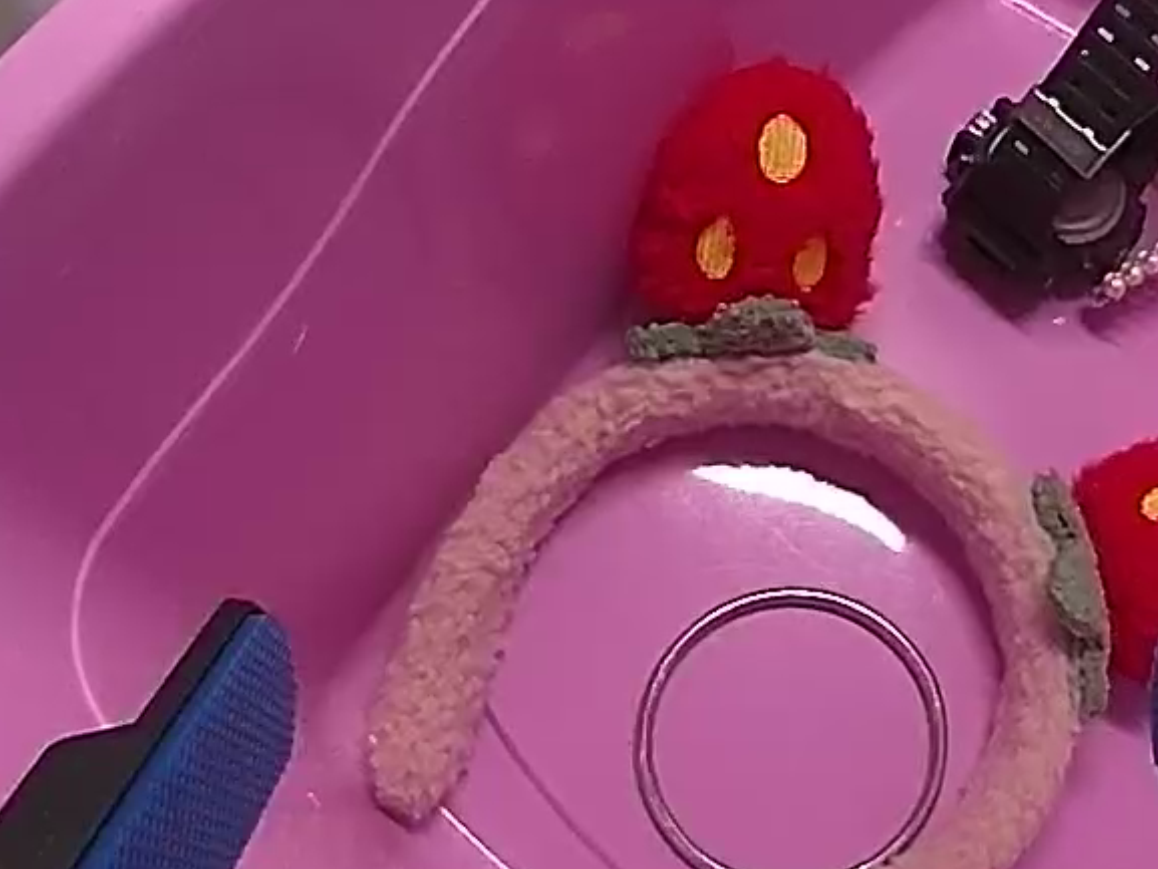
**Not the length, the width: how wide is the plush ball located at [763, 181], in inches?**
2.1 inches

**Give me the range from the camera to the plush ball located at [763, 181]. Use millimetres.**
267 millimetres

